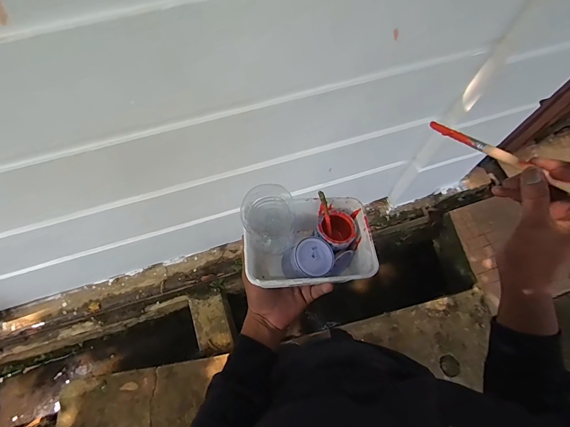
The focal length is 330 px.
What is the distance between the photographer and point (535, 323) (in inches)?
14.67

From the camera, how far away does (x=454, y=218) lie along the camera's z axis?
1644 millimetres

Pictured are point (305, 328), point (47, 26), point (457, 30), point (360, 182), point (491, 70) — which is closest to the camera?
point (47, 26)

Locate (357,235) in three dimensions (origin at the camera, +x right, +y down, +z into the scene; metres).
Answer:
(0.104, 0.032, 0.482)

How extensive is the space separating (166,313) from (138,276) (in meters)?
0.245

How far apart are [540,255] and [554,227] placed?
32 millimetres

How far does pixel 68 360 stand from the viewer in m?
1.763

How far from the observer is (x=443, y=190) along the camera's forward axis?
1.681m

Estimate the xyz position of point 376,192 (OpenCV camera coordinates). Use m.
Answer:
(0.460, -0.104, 1.684)

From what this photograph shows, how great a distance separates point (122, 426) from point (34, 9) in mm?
1413

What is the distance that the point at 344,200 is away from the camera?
0.482m

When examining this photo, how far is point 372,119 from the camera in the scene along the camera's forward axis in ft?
4.016

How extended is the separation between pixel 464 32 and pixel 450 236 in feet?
3.358

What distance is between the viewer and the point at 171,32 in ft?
2.598

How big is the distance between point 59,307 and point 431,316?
1672mm

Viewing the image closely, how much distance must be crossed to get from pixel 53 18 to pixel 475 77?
1.070 meters

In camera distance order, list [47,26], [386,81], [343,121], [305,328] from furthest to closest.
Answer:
1. [305,328]
2. [343,121]
3. [386,81]
4. [47,26]

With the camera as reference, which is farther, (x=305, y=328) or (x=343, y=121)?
(x=305, y=328)

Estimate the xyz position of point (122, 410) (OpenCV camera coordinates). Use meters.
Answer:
(-0.655, 0.793, 1.289)

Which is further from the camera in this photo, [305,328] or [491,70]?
[305,328]

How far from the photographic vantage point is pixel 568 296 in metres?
1.480

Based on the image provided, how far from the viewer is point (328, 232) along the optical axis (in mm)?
479

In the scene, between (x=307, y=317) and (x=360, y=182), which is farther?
(x=307, y=317)
